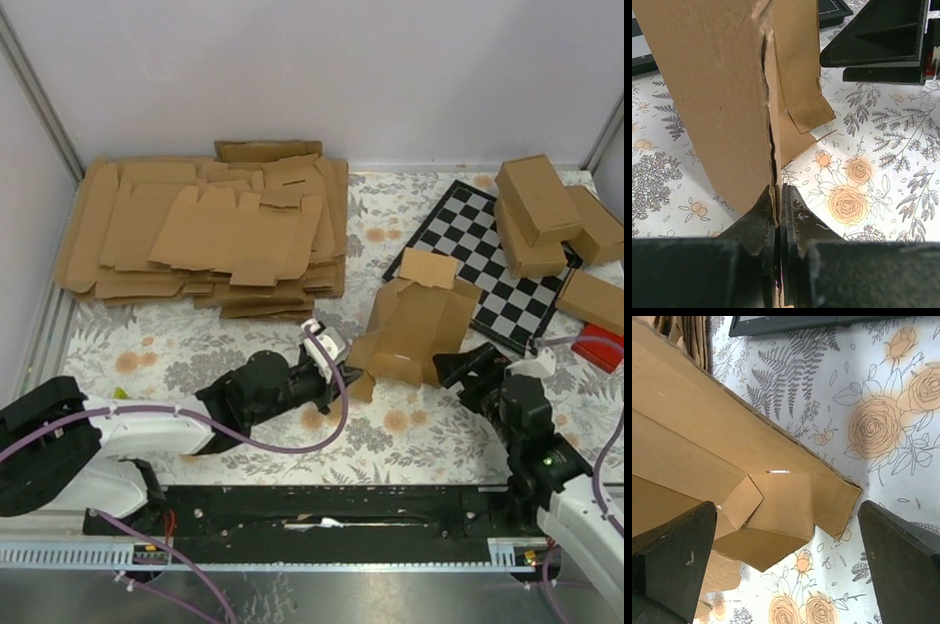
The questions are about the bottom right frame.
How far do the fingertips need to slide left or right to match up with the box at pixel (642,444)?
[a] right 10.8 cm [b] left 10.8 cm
[b] left 10.8 cm
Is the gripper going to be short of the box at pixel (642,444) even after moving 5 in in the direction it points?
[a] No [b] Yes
[a] No
